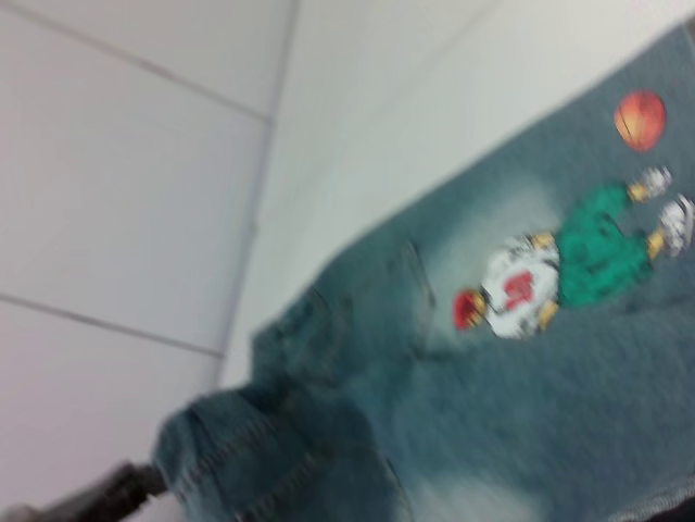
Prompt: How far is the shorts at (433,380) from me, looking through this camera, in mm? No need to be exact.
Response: 394

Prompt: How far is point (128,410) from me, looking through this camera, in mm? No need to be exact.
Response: 902

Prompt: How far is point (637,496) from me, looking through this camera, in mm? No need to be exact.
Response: 262

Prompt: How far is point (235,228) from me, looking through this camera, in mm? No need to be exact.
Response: 1018

